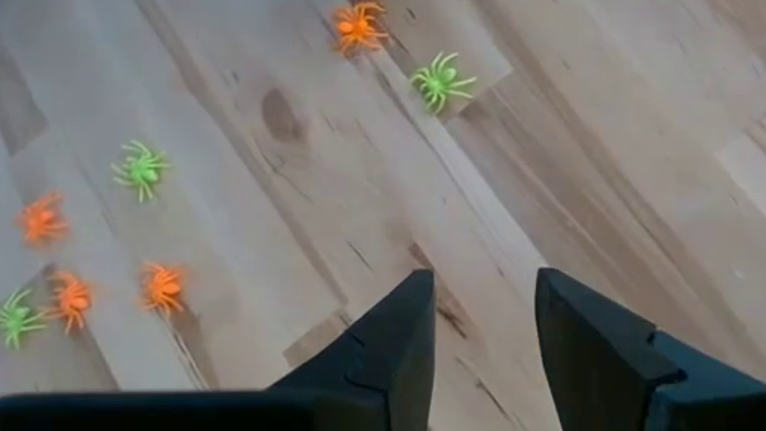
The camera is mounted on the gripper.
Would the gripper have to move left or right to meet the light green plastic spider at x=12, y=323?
The answer is left.
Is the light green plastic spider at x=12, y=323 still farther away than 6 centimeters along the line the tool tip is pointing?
Yes.
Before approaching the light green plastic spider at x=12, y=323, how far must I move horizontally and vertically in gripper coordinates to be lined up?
Move 25.7 centimeters to the left and 10.3 centimeters down.
